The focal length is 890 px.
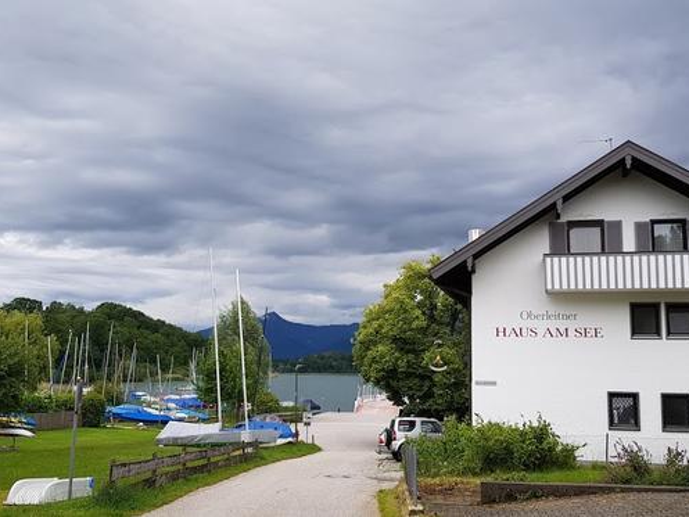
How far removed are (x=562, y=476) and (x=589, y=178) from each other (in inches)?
351

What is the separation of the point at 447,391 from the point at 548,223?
18.3m

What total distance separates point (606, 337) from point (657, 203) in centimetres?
432

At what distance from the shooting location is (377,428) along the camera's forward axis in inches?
2391

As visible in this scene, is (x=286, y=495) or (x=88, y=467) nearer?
(x=286, y=495)

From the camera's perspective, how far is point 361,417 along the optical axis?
262ft

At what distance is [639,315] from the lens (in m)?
26.4

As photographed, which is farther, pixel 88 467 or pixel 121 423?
pixel 121 423

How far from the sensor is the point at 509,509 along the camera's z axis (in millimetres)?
16043

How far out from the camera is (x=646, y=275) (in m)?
25.1

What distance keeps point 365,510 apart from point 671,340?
1233cm

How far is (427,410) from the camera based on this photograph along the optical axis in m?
43.4

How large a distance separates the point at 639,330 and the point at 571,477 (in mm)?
7103

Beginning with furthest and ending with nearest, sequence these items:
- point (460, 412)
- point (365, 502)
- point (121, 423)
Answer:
point (121, 423), point (460, 412), point (365, 502)

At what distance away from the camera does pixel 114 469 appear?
18169 millimetres

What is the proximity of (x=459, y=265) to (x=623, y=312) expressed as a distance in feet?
16.3

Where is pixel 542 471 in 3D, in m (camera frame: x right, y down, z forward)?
(4.98, 5.37, 22.43)

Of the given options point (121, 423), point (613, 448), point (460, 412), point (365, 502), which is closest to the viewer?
point (365, 502)

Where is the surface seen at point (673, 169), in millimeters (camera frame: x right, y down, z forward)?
(9300, -2511, 25271)

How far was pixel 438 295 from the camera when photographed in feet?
155

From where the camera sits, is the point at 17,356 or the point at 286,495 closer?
the point at 286,495

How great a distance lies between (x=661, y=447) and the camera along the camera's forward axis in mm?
25003

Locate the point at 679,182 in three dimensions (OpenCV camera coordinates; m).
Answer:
(9.66, -2.20, 25.71)
